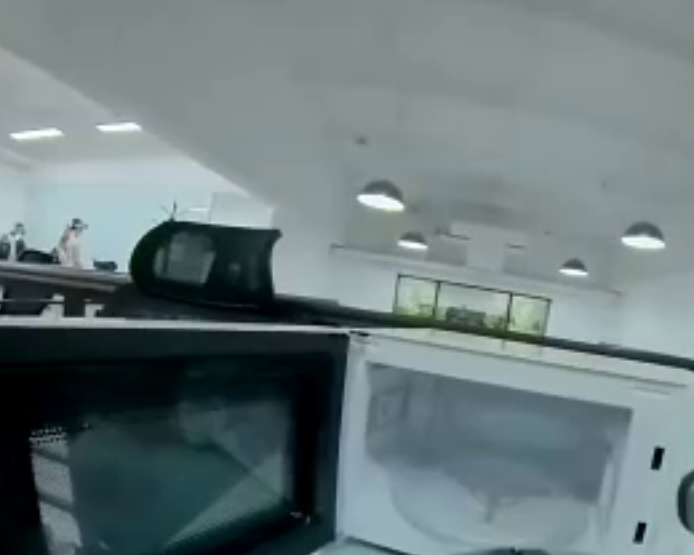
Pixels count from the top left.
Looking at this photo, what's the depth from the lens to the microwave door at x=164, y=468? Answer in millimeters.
288
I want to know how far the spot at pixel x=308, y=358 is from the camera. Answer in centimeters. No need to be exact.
39
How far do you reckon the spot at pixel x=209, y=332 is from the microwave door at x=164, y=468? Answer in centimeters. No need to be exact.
10
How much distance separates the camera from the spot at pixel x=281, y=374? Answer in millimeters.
369
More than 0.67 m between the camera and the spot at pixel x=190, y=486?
no
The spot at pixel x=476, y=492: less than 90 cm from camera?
yes
